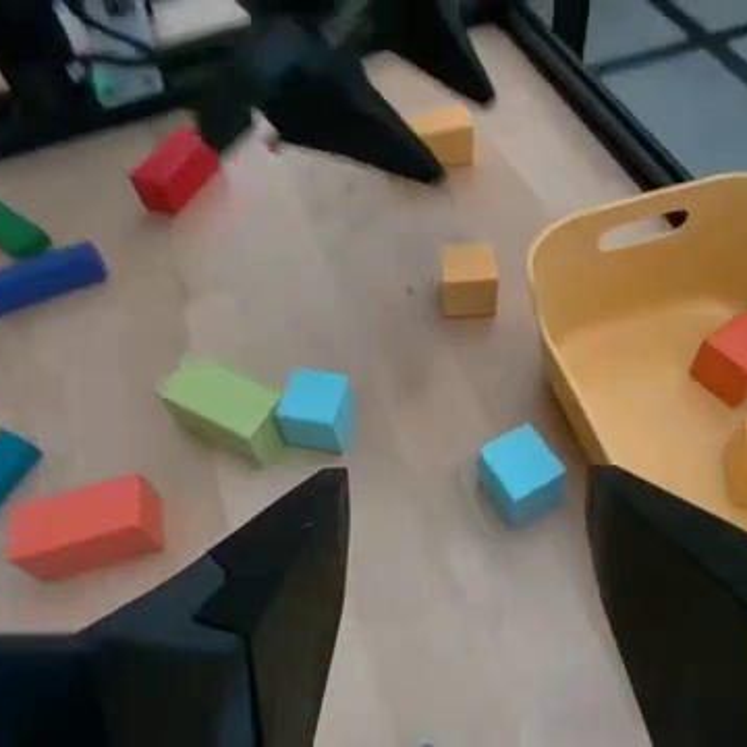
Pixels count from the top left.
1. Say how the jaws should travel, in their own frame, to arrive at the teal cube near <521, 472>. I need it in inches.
It's 1.6 inches to the right, 3.4 inches down and 6.6 inches forward.
